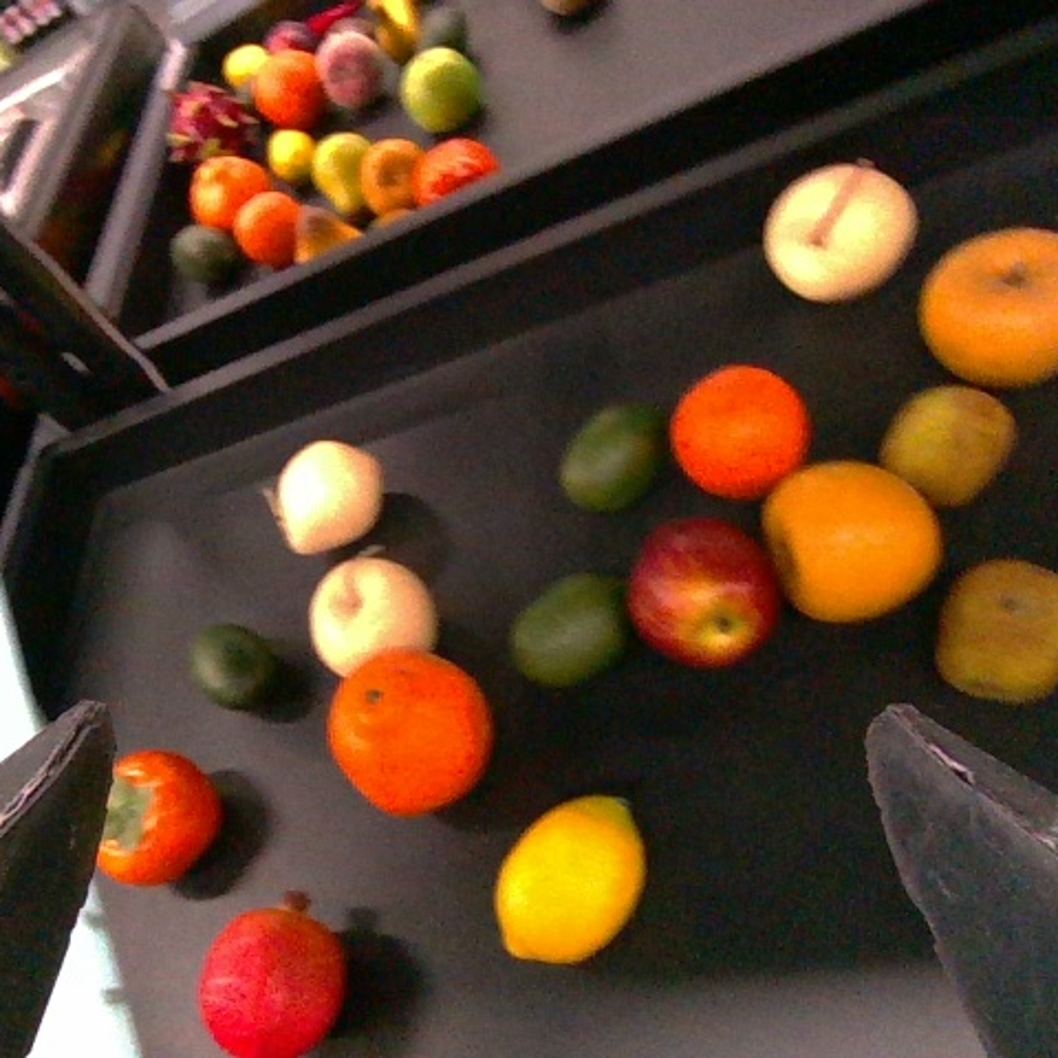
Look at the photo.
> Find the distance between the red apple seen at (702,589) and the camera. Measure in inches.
It's 18.4 in away.
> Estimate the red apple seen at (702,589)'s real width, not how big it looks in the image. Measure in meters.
Best guess: 0.080 m.
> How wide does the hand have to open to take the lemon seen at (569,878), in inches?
About 2.9 in across.
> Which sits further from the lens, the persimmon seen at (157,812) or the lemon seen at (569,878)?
It's the persimmon.
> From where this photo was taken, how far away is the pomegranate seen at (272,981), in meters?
It's roughly 0.459 m from the lens.
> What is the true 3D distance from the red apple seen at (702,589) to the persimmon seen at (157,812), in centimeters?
36.9 cm or so.
